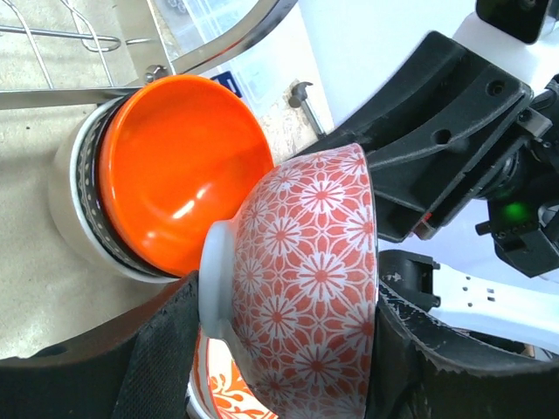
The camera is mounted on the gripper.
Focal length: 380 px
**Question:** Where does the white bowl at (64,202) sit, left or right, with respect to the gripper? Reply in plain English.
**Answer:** The lateral correction needed for the white bowl at (64,202) is to the left.

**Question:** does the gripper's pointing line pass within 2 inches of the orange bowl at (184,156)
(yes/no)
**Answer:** No

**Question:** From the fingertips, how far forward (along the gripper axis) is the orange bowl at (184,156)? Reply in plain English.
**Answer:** Along where the gripper points, the separation between its tips and the orange bowl at (184,156) is 10.4 centimeters.

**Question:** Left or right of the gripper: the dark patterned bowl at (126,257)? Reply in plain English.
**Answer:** To center on the dark patterned bowl at (126,257), the arm must translate left.

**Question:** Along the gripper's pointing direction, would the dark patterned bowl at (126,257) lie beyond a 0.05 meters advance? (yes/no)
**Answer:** No

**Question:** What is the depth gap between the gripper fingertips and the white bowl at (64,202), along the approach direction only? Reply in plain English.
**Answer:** Counting only the direction the gripper points, the white bowl at (64,202) is ahead of the jaw tips by 5.0 centimeters.

